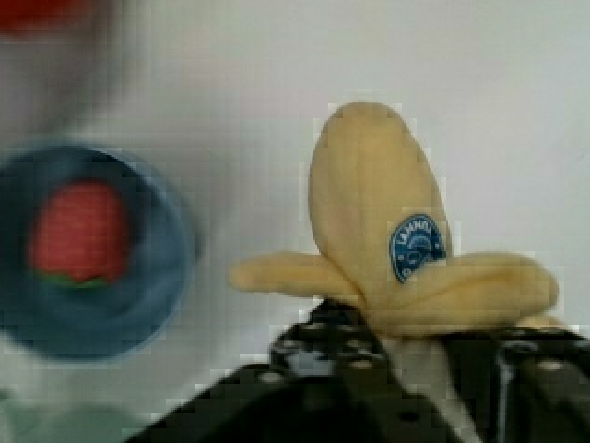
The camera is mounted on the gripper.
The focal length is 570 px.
Prompt: Quick one: depth of pixel 240,401, in mm? Digits only.
Response: 98

Prompt: Quick one: depth of pixel 463,355, in mm? Digits only.
Response: 149

Prompt: Quick one: depth of pixel 460,375, in mm? Digits only.
Response: 150

